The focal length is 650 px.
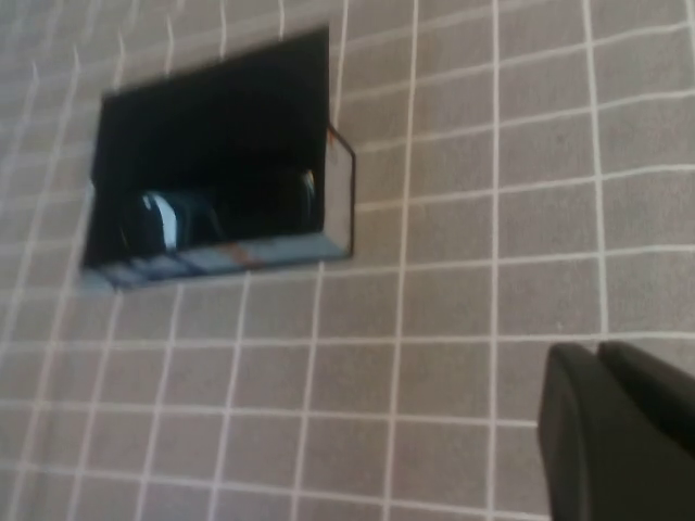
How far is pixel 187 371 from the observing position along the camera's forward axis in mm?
376

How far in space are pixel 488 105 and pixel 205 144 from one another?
0.524 feet

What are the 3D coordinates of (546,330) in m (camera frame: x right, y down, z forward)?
(0.095, 0.029, 0.301)

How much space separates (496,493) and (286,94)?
228 millimetres

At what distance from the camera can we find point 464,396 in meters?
0.307

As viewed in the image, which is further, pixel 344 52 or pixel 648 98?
pixel 344 52

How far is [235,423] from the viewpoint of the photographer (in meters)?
0.352

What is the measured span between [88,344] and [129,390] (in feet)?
0.159

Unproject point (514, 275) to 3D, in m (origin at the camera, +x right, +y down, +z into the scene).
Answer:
(0.085, 0.004, 0.315)

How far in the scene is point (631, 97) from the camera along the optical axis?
12.53 inches

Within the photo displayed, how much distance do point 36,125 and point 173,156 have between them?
0.192 m

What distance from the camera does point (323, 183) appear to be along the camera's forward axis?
13.13 inches

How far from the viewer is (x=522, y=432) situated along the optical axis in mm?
291

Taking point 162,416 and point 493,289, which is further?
point 162,416

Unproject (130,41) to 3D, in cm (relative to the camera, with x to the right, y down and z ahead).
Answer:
(-15.7, -17.1, 49.8)

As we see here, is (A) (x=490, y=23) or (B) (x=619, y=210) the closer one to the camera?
(B) (x=619, y=210)

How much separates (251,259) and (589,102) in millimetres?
194

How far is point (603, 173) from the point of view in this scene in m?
0.312

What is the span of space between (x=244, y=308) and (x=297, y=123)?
0.355 feet

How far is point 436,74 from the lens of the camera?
0.369 metres

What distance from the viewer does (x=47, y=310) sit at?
43.9 cm
